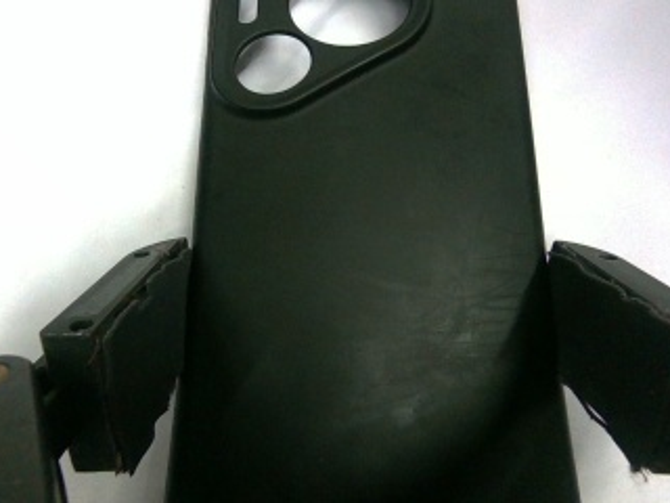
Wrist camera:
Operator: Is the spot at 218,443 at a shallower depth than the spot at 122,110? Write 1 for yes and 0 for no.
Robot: 1
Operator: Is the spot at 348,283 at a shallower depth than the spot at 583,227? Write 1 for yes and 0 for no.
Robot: 1
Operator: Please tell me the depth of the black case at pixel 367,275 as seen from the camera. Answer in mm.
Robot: roughly 85 millimetres
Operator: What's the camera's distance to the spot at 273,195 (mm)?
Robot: roughly 89 millimetres
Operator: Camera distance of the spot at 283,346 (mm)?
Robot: roughly 82 millimetres
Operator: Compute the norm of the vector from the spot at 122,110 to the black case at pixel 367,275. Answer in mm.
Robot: roughly 81 millimetres
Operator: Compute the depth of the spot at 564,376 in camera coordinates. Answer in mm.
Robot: roughly 83 millimetres
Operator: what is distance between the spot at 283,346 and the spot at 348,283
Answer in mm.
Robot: roughly 16 millimetres
